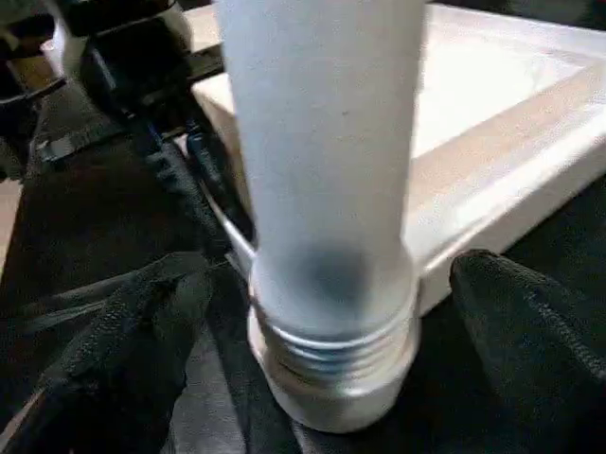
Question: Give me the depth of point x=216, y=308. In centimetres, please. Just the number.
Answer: 18.2

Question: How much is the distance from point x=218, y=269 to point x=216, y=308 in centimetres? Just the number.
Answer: 2.6

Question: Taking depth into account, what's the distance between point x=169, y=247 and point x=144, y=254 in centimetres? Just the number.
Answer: 1.4

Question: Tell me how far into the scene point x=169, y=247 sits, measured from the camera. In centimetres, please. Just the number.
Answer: 21.1

